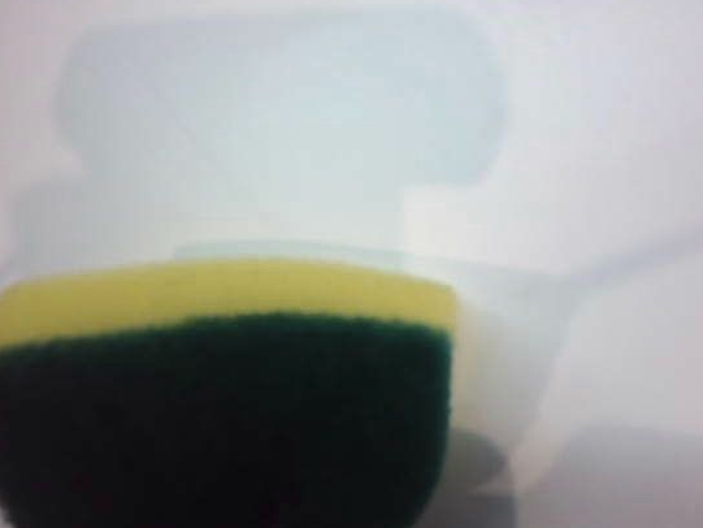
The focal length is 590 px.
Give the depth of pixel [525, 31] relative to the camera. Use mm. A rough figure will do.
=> 89 mm.
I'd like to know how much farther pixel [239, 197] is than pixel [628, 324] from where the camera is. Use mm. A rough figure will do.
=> 20 mm.
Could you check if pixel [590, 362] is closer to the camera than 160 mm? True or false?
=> True.
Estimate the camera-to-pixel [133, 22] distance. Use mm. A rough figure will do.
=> 112 mm.
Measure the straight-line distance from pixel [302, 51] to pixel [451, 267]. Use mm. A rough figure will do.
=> 44 mm.
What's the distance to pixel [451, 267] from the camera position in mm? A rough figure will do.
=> 93 mm.
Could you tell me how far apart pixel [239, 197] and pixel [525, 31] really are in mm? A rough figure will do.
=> 54 mm.
